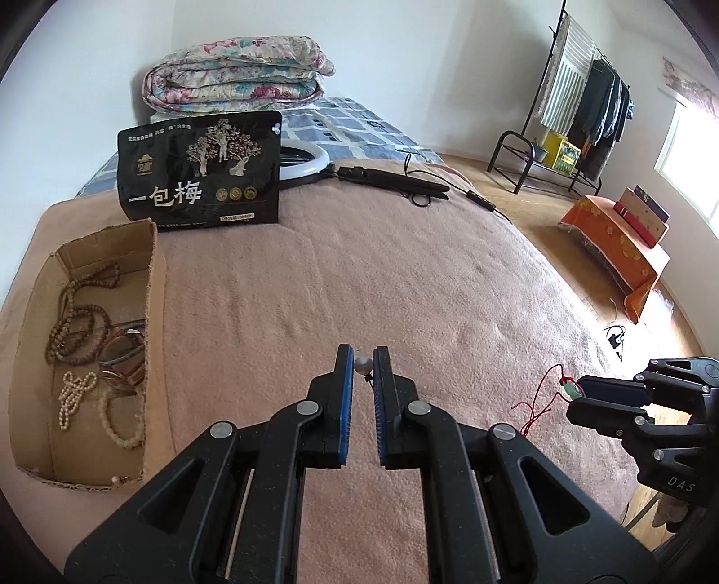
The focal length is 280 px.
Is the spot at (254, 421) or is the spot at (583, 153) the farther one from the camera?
spot at (583, 153)
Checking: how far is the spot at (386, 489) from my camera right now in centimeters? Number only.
16.5
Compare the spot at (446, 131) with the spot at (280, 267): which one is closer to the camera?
spot at (280, 267)
